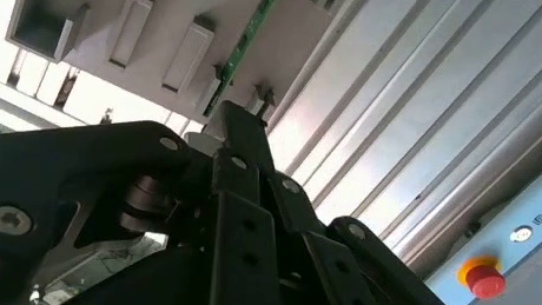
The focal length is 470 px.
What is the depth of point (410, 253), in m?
0.454
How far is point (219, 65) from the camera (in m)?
0.351
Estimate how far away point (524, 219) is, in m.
0.381
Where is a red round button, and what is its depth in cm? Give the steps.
Location: (484, 279)
Edge pixels: (478, 266), (493, 295)
Size in pixels = √((493 − 478)² + (295 − 266)²) = 33 px
Real size ≈ 2.8 cm
Depth = focal length × real size / size in pixels = 470 × 2.8 / 33 = 39.9 cm
